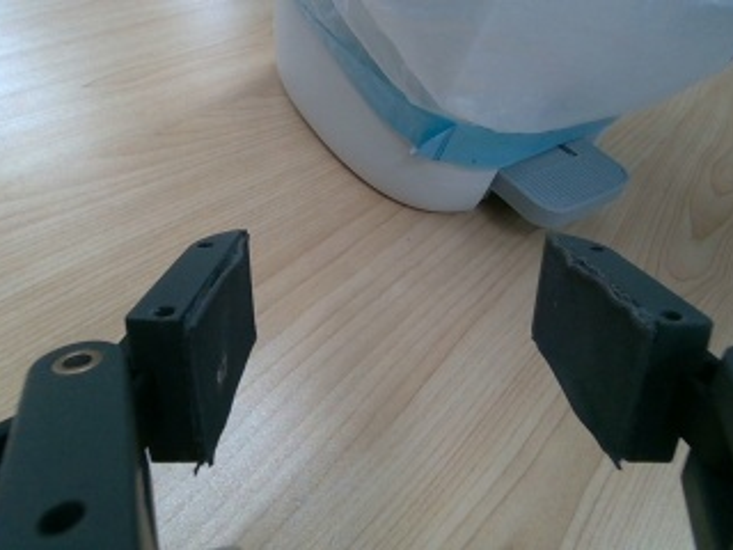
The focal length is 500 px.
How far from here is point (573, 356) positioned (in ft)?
0.316

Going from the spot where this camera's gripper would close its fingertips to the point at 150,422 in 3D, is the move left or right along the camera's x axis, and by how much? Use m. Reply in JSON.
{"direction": "left", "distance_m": 0.038}

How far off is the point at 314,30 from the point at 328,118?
4.2 centimetres

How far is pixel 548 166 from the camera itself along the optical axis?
0.788 ft

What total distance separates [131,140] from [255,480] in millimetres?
177

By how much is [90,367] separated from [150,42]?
0.968ft

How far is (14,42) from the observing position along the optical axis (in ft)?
0.911

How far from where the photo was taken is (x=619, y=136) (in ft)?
1.090

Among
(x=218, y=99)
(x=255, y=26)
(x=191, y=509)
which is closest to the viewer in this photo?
(x=191, y=509)

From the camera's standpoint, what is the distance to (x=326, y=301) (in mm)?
206

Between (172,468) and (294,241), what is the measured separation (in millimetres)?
106

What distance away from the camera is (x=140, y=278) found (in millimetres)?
197

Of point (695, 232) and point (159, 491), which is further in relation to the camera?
point (695, 232)

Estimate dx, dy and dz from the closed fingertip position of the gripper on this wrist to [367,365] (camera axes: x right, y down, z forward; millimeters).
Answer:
(-4, 39, 83)

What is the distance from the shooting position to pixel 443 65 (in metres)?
0.167

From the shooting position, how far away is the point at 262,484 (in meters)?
0.158

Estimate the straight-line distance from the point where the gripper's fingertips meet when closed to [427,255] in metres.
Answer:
0.127

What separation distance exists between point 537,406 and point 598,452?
0.027 metres

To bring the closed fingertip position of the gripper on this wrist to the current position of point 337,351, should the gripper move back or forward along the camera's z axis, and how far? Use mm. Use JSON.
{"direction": "forward", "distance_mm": 85}

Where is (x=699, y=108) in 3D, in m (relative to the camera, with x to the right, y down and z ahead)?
(0.256, -0.127, 0.380)

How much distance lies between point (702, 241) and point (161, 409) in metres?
0.299

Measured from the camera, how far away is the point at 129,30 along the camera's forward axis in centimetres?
30.6

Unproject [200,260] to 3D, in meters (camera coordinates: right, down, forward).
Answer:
(-0.031, -0.003, 0.093)

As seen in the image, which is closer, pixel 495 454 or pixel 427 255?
pixel 495 454

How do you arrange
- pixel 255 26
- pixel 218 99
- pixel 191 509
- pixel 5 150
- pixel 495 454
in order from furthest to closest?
1. pixel 255 26
2. pixel 218 99
3. pixel 5 150
4. pixel 495 454
5. pixel 191 509

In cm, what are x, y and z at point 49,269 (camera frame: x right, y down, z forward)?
(-12.4, -0.2, 19.2)
